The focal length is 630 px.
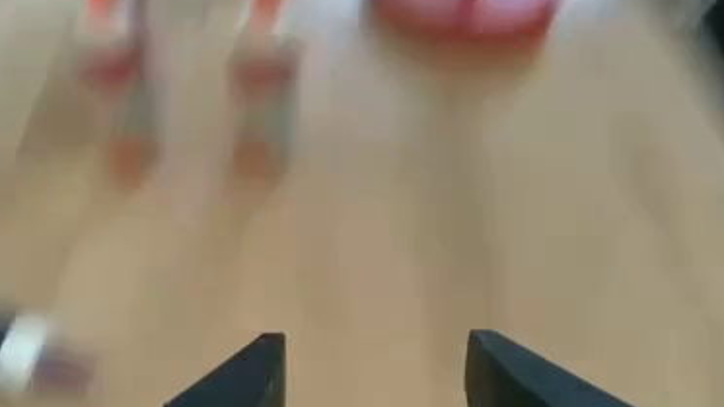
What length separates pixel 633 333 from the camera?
33.7cm

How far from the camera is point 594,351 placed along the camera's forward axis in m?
0.327

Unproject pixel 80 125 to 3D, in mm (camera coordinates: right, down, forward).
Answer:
(-173, -48, 377)

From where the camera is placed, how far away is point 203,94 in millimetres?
408

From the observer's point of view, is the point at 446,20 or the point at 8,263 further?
the point at 446,20

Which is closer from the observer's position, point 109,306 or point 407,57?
point 109,306

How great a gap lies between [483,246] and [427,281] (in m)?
0.042

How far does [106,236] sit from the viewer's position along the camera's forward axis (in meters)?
0.328

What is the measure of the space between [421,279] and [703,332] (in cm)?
15.1

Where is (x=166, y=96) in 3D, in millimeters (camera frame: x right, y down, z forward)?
(-127, -69, 402)

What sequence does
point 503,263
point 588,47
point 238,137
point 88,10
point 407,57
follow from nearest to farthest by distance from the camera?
point 88,10 → point 503,263 → point 238,137 → point 407,57 → point 588,47

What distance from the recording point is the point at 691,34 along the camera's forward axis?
524 millimetres

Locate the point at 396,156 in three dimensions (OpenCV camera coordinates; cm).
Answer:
(2.0, -2.8, 39.6)

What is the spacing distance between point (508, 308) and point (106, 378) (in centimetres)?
20.5

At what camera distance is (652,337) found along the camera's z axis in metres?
0.337

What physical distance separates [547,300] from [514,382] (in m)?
0.271

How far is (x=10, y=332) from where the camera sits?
254 mm

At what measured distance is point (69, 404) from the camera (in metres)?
0.268

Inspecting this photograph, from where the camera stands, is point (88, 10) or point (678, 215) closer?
point (88, 10)

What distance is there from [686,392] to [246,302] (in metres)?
0.223

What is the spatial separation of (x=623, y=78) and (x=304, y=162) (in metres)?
0.248

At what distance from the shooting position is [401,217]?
0.365 meters

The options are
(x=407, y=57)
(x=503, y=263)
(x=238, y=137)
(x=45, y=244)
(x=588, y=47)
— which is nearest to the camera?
(x=45, y=244)
